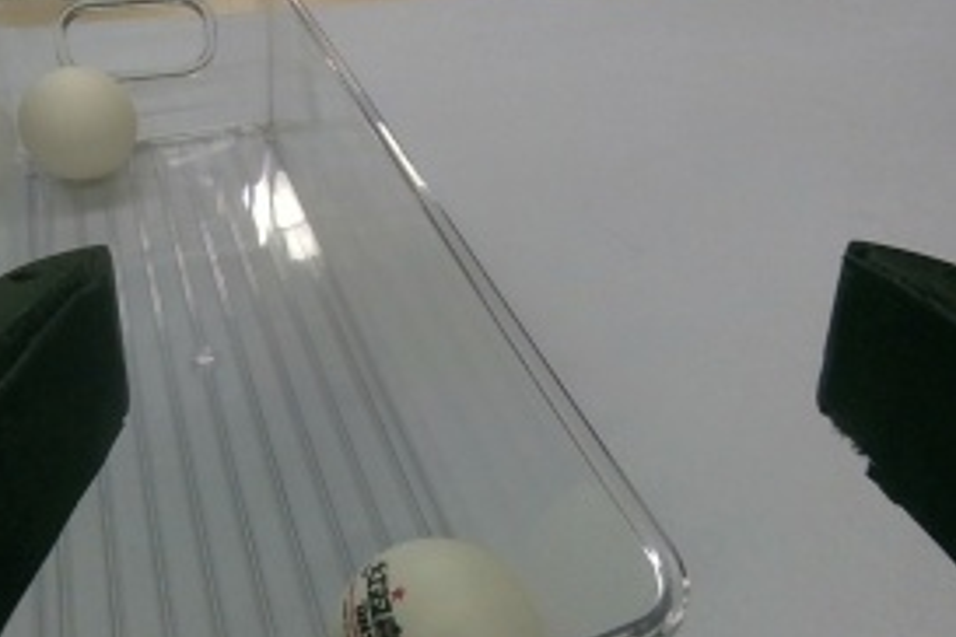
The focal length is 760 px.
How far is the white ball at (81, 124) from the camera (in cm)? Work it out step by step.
Physical size ≈ 3.8 cm
Edge pixels: (19, 124), (134, 124)
Size in the image = 134 - 19 = 115 px
Depth = focal length * physical size / size in the image = 760 * 3.8 / 115 = 25.1 cm
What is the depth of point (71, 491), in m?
0.077
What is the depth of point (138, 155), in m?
0.293
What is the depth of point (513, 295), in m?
0.250
